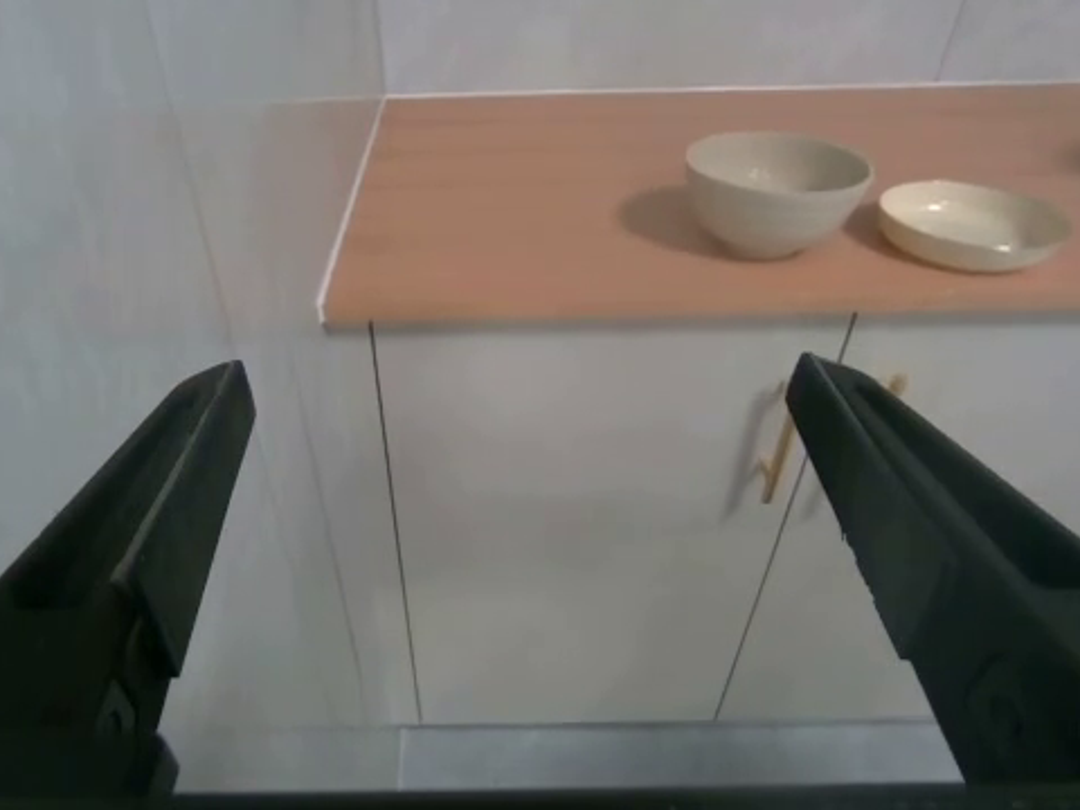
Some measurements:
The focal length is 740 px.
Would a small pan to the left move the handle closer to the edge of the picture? yes
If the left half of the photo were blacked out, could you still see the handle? yes
